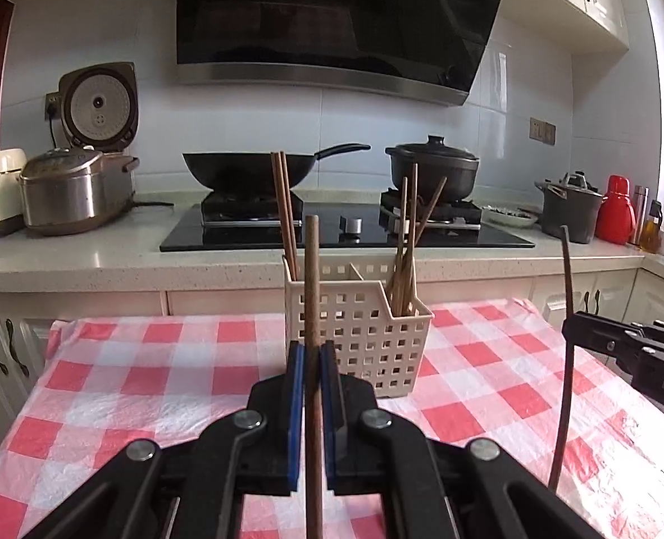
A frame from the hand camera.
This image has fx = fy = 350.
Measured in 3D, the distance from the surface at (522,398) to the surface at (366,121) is 944 millimeters.
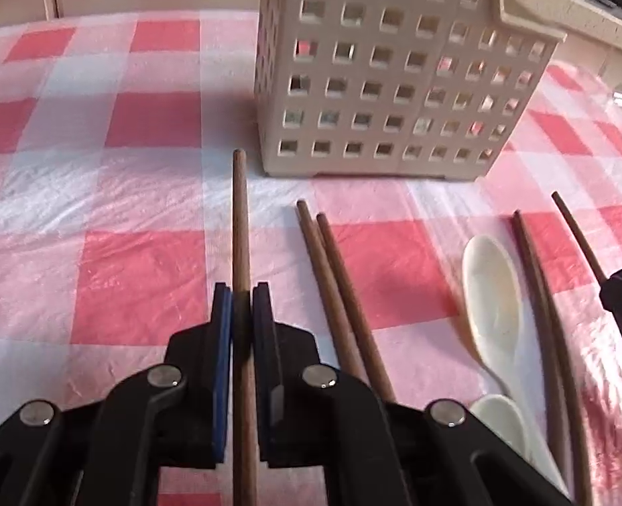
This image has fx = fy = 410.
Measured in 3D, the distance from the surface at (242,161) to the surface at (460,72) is 110 millimeters.
